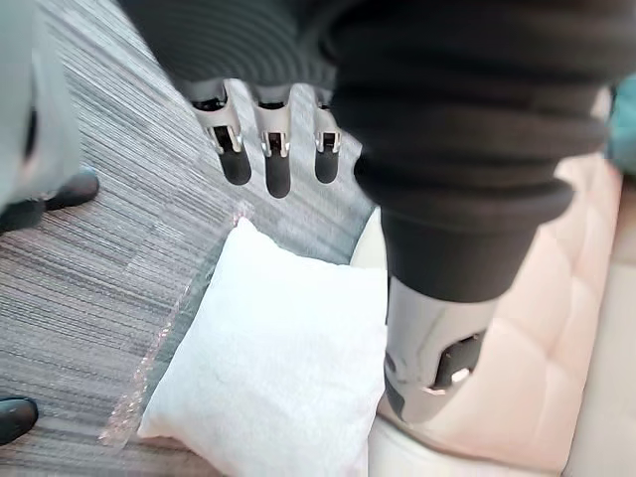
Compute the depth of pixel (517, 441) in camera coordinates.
47.9 centimeters
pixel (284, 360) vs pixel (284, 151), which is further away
pixel (284, 360)
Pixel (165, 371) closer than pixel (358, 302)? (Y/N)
N
